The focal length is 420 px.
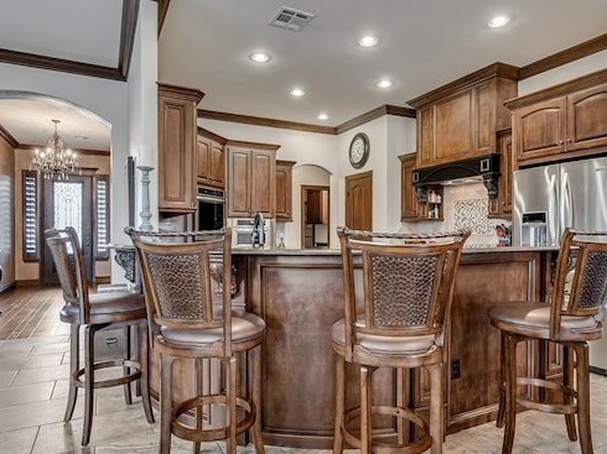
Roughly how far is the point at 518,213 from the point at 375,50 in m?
2.18

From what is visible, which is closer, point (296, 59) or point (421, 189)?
point (296, 59)

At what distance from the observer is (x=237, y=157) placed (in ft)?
20.2

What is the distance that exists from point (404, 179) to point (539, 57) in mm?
2337

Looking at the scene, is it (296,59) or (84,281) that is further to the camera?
(296,59)

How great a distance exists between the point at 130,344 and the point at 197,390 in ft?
2.93

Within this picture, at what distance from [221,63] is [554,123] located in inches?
134

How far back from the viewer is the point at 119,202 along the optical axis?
4.68 metres

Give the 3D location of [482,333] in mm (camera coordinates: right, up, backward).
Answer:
(1054, -630, -2472)

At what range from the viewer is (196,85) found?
538cm

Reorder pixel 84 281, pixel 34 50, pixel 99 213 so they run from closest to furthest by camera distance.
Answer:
pixel 84 281 → pixel 34 50 → pixel 99 213

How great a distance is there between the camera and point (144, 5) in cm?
319

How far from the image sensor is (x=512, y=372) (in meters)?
2.13

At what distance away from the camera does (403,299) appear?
1516 millimetres

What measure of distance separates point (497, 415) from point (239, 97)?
4.90 metres

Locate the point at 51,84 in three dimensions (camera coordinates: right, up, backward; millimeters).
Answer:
(-2689, 1516, -4413)

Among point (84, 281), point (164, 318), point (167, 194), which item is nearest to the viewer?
point (164, 318)

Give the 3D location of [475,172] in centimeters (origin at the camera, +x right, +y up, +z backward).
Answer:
(205, 65, -505)

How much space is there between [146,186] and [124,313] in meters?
0.92

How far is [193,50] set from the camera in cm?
434

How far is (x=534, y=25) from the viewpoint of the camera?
390 cm

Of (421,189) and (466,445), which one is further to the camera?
(421,189)

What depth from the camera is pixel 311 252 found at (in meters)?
2.10
